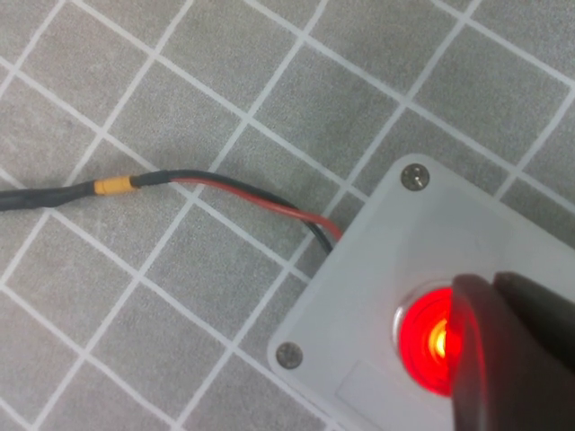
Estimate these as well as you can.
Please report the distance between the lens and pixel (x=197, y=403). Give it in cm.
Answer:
22.3
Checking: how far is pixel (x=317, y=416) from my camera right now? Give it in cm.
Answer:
21.5
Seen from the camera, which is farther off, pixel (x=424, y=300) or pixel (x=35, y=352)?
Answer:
pixel (x=35, y=352)
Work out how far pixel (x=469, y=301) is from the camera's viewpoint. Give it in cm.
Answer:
9.8
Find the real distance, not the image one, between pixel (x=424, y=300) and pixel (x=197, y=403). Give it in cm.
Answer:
12.3
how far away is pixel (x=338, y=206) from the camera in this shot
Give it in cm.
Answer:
21.6
